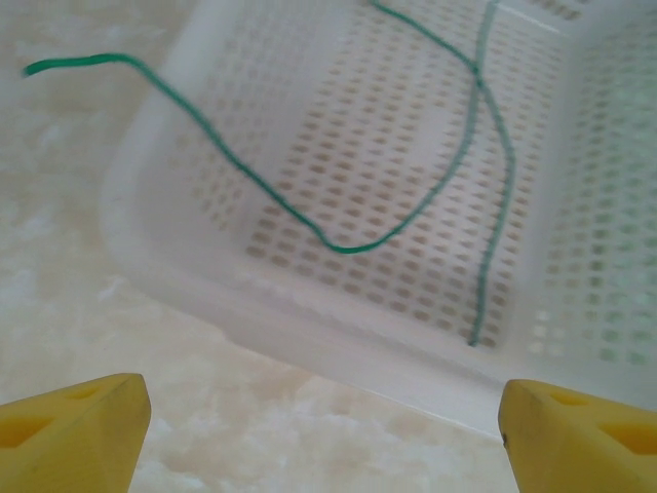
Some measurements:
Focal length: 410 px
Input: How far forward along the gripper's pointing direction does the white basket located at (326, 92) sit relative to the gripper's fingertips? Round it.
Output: 23 centimetres.
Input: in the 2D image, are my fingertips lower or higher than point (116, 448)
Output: Higher.
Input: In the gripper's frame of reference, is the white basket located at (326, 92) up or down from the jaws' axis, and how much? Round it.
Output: Up 5 centimetres.
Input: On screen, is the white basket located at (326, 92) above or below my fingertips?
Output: Above.
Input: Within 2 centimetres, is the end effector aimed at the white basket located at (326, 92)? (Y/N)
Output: N.
